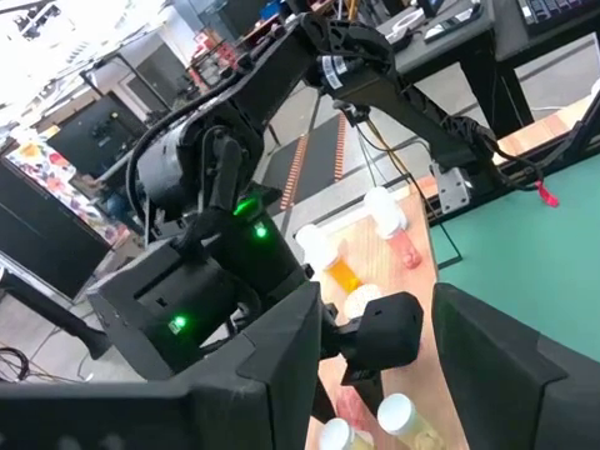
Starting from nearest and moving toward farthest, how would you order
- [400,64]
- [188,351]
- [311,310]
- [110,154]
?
[311,310], [188,351], [400,64], [110,154]

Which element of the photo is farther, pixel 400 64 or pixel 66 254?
pixel 66 254

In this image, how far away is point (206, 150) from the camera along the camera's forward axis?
0.270 meters

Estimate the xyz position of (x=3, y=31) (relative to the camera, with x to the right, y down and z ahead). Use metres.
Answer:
(-2.860, -1.875, 4.232)

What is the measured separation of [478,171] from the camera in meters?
0.641

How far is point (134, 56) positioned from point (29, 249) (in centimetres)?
230.8

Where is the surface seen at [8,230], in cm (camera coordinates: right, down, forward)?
(-286.7, 5.7, 428.4)

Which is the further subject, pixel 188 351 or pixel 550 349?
pixel 188 351

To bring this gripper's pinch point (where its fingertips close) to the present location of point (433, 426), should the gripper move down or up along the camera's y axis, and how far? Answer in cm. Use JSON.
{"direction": "down", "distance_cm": 14.3}

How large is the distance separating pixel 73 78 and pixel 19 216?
1549 mm

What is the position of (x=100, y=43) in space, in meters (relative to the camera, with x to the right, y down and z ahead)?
(-2.105, -1.938, 4.534)

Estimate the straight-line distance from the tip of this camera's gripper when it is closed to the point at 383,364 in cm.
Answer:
19.6

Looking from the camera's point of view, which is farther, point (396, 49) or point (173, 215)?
point (396, 49)

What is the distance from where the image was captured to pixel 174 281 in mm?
254

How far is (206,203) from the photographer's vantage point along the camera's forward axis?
26.9cm

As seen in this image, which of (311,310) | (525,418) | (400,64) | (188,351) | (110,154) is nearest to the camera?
(525,418)

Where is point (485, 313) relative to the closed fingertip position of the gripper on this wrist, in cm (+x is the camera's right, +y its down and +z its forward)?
(1.7, -0.2, -2.8)

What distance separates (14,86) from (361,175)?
382.9 cm

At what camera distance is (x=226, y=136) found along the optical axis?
280 mm

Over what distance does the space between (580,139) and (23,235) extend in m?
4.948

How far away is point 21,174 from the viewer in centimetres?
442.0

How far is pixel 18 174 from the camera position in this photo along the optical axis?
4404 mm

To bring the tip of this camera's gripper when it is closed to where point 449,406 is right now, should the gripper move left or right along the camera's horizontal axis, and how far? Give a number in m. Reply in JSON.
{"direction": "right", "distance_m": 0.101}

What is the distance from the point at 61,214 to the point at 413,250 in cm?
488.2

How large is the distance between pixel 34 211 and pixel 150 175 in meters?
4.880

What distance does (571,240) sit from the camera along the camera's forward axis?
51.1cm

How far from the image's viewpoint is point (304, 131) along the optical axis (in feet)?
13.892
